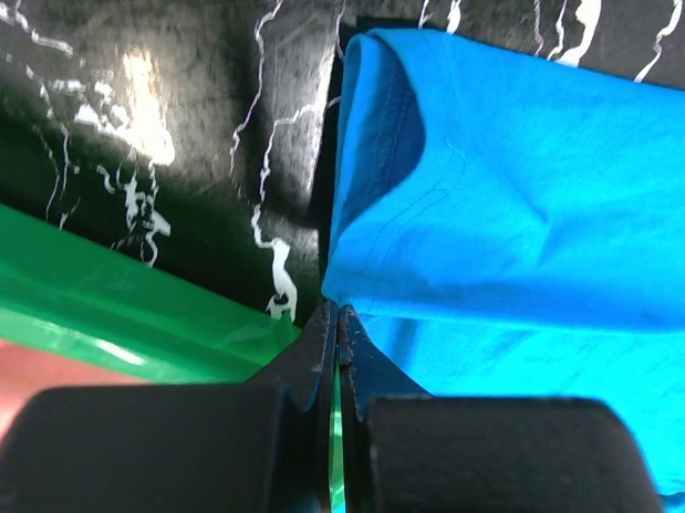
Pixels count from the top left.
Q: Which is closer to where the photo was taken from, the spot at (x=324, y=306) or the spot at (x=557, y=291)? Tell me briefly.
A: Pretty sure it's the spot at (x=324, y=306).
Q: Depth reading at the spot at (x=179, y=136)? Tell me briefly.
A: Roughly 15 centimetres from the viewpoint.
Q: Say how far the spot at (x=448, y=180) is from the spot at (x=324, y=306). Tell me briefly.
A: Looks like 7 centimetres.
